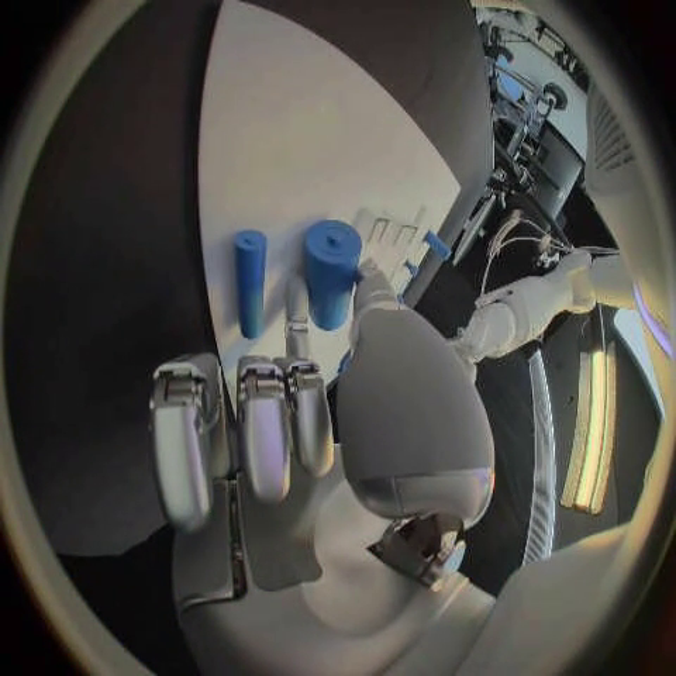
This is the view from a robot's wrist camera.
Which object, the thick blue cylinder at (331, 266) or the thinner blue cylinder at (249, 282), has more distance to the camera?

the thick blue cylinder

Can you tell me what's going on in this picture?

A grey and silver robotic hand reaches toward blue pieces on a white surface, with another robot arm and some equipment off to the right.

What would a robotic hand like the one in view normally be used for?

It is used for gripping and handling objects.

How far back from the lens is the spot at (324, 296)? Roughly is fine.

~120 millimeters

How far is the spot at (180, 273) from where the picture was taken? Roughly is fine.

~72 millimeters

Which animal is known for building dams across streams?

Beavers are known for building dams across streams.

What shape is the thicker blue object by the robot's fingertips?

A cylinder.

